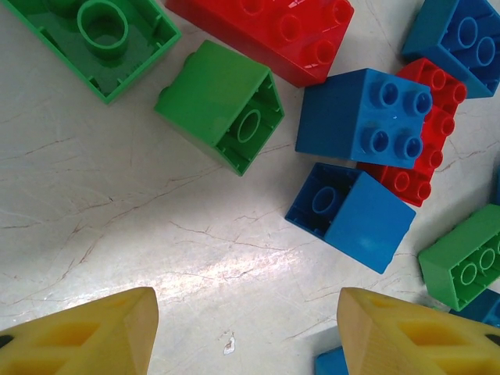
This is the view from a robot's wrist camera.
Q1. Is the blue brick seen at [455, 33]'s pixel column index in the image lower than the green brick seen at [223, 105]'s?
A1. no

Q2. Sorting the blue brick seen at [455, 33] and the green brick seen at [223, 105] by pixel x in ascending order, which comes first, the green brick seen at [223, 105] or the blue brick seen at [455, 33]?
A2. the green brick

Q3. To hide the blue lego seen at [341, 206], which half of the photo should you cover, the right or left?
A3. right

